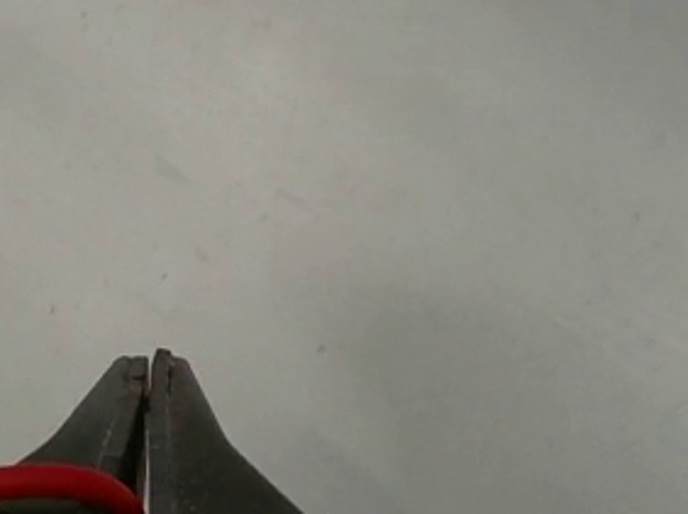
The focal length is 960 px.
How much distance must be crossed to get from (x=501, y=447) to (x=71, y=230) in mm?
123

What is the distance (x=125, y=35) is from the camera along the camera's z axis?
25.5 centimetres

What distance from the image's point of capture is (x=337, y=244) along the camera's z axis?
0.736 ft

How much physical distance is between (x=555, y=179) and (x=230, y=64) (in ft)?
0.281

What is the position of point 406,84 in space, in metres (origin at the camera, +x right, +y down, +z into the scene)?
(0.014, -0.040, 0.226)

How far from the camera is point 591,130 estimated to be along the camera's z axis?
211mm

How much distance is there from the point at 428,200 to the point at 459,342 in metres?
0.033

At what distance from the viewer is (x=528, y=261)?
21.0 centimetres

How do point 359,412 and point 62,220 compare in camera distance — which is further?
point 62,220

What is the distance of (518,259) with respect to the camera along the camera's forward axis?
21.1 cm

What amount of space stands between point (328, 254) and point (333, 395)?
0.033 m

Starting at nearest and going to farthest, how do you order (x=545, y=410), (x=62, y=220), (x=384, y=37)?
1. (x=545, y=410)
2. (x=384, y=37)
3. (x=62, y=220)

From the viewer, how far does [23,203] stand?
0.840ft

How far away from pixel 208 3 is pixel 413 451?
125 millimetres

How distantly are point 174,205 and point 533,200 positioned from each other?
0.087 meters

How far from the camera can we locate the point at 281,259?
228 mm

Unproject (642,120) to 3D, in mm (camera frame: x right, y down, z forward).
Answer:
(60, -28, 208)

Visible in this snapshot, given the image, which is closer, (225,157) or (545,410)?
(545,410)

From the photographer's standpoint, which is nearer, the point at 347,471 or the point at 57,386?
the point at 347,471

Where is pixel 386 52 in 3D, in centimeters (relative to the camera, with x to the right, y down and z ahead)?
(0.9, -4.8, 23.0)

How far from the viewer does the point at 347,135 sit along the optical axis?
22.9cm

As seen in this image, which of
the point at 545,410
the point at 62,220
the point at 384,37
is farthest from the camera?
the point at 62,220

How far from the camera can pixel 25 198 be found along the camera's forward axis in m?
0.256
